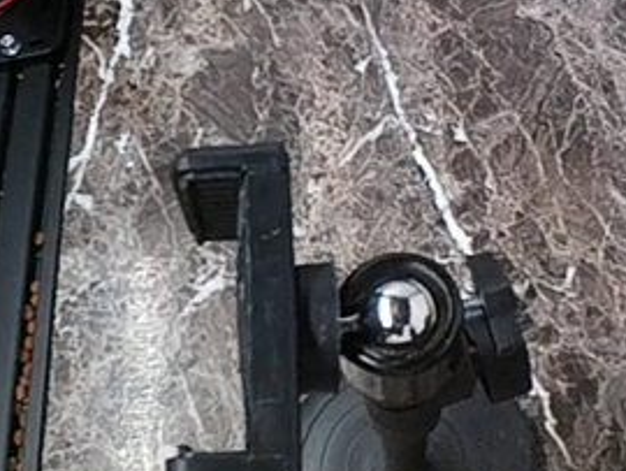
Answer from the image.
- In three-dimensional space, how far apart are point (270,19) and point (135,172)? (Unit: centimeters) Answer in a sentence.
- The distance separating point (270,19) and point (135,172) is roughly 12.7 centimeters.
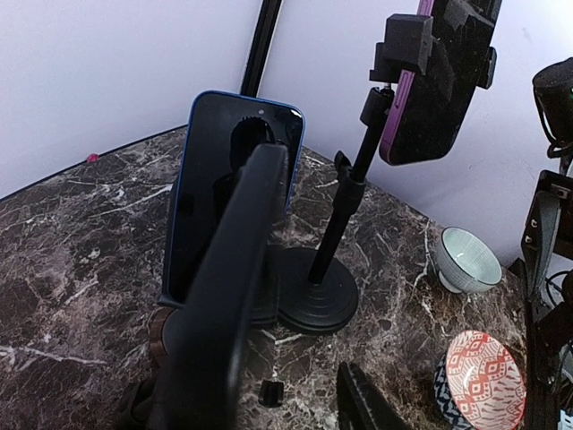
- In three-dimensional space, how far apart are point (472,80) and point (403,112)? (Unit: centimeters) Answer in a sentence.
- The distance separating point (472,80) and point (403,112) is roughly 6.2 centimeters.
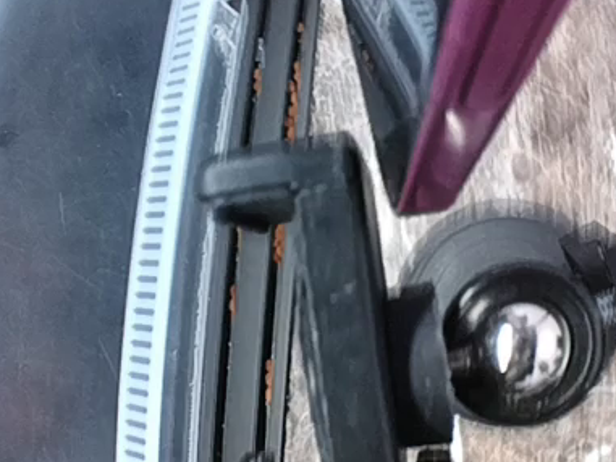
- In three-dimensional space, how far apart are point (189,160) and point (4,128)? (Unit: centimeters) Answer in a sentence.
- The distance separating point (189,160) and point (4,128) is roughly 24.7 centimeters.
